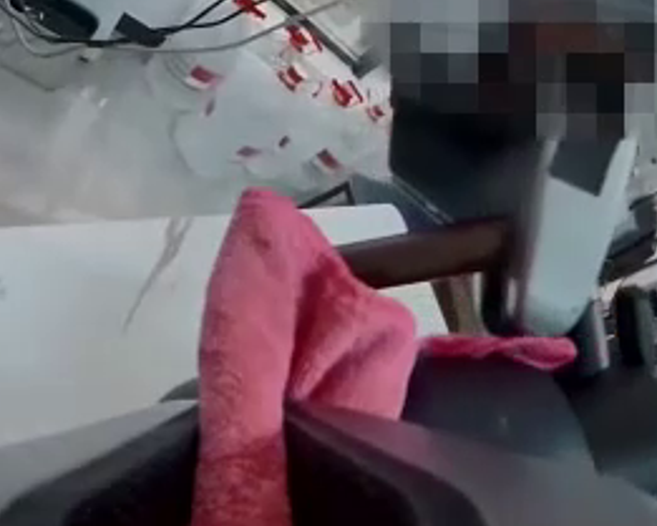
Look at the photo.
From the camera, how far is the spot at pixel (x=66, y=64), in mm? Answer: Estimated at 994 mm.
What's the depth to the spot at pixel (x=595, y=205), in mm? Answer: Estimated at 128 mm.
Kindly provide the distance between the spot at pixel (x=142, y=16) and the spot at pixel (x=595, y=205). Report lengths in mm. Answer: About 1492 mm.
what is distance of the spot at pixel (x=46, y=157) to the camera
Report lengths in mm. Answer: 895 mm or so.
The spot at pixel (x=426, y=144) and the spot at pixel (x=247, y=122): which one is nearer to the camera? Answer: The spot at pixel (x=426, y=144), by the look of it.
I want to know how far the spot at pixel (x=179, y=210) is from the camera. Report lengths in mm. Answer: Maybe 1215 mm.
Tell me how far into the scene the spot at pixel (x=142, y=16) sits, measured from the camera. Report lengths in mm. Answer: Approximately 1079 mm.
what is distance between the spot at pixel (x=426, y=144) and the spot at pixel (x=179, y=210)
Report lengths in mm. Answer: roughly 1186 mm
